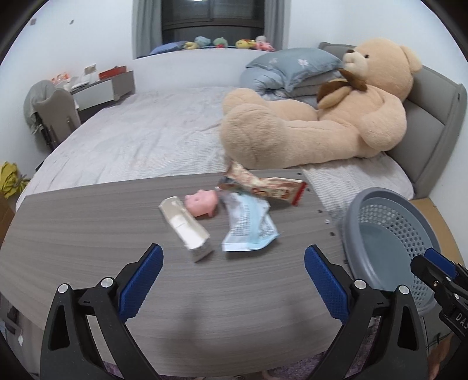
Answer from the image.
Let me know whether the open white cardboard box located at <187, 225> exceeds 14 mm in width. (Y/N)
Y
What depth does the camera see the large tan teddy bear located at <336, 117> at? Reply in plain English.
About 602 mm from the camera.
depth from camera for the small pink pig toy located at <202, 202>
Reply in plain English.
The depth is 239 mm.
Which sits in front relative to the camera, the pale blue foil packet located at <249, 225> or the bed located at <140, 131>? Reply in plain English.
Closer: the pale blue foil packet
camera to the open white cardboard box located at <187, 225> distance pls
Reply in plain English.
Maybe 199 mm.
